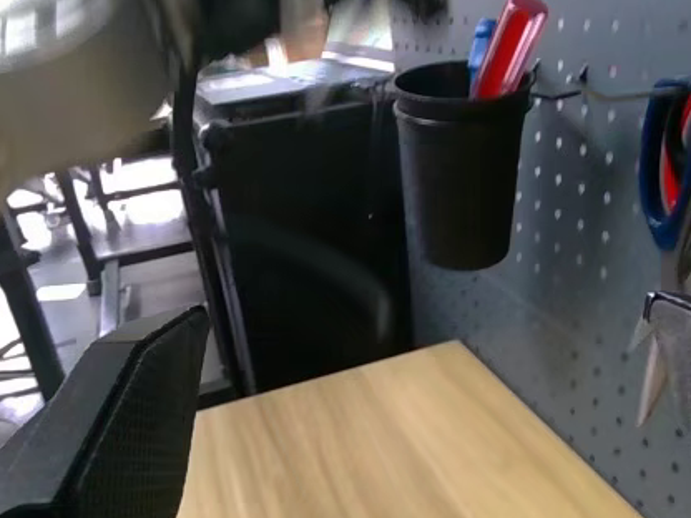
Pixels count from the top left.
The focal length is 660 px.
Comparing how far the spot at pixel (163, 90) and the black cup at (460, 161) are from the camera, the nearer is the spot at pixel (163, 90).
Relative to the camera, the spot at pixel (653, 510) sits at a depth of 39 centimeters.
The camera sees the spot at pixel (432, 372) at a depth of 59 centimeters.
